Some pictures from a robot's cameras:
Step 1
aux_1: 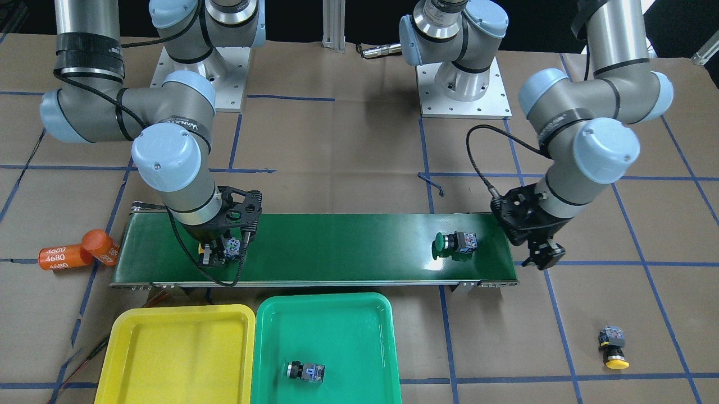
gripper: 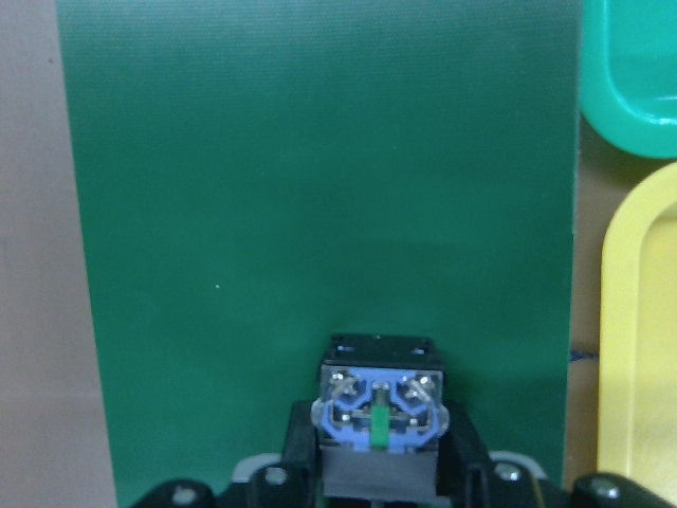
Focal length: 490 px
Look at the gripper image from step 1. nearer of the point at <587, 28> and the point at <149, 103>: point at <149, 103>
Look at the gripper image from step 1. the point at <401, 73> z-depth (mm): 139
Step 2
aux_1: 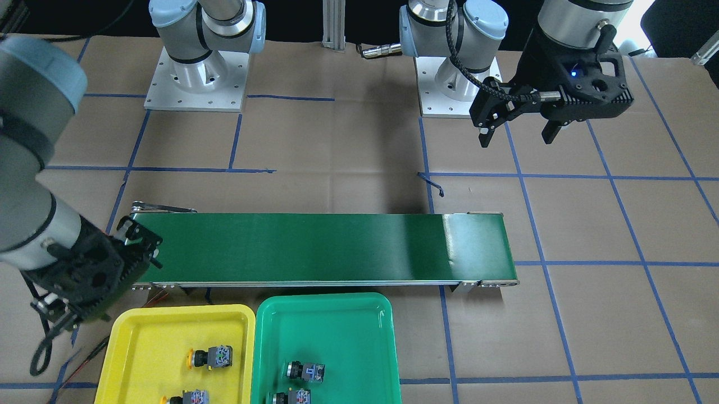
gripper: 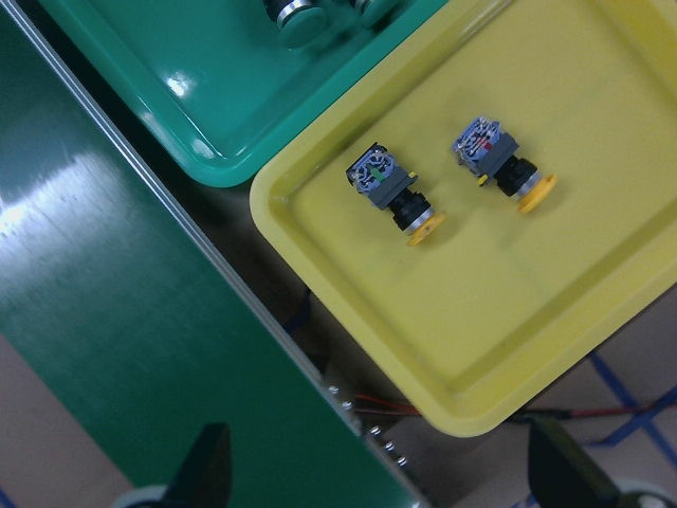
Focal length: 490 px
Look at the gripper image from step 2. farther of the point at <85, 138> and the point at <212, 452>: point at <85, 138>
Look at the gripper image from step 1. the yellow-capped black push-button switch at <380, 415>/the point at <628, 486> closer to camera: point at <628, 486>
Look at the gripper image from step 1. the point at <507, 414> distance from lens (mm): 155
